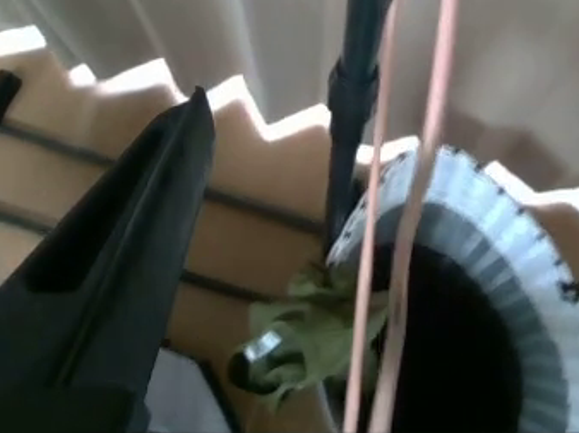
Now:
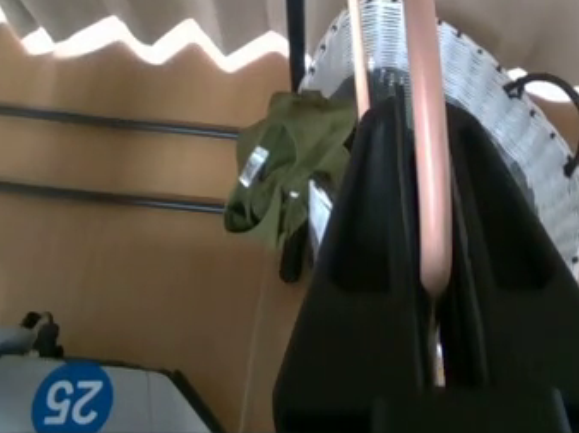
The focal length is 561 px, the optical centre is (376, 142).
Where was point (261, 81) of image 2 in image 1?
[301, 154]
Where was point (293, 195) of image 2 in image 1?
[299, 387]
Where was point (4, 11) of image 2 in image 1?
[52, 43]
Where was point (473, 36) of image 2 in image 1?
[536, 149]
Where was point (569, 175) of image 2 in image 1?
out of view
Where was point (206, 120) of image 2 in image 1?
[238, 189]
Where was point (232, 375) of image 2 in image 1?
out of view
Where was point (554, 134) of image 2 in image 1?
out of view
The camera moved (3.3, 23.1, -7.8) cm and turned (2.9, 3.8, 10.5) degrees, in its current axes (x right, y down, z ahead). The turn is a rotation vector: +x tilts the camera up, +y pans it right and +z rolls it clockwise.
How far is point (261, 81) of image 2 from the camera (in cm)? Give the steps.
Match in image 1: (301, 154)
Lens distortion: small
Corrected for the turn = (301, 154) rotated by (-2.9, -3.8, -10.5) degrees = (269, 200)
Shift in y = 200 - 81 = 119 px
Pixels from centre = 200 - 142 = 58 px
Depth = (focal length * move down - pixels from centre * move ahead) / shift = (561 * 23.1 - 58 * (-7.8)) / 119 = (12959.1 - (-452.4)) / 119 = 13411.5 / 119 = 112.7 cm
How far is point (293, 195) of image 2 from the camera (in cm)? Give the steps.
Match in image 1: (299, 387)
Lens distortion: small
Corrected for the turn = (299, 387) rotated by (-2.9, -3.8, -10.5) degrees = (309, 438)
Shift in y = 438 - 195 = 243 px
Pixels from centre = 438 - 142 = 296 px
Depth = (focal length * move down - pixels from centre * move ahead) / shift = (561 * 23.1 - 296 * (-7.8)) / 243 = (12959.1 - (-2308.8)) / 243 = 15267.9 / 243 = 62.8 cm
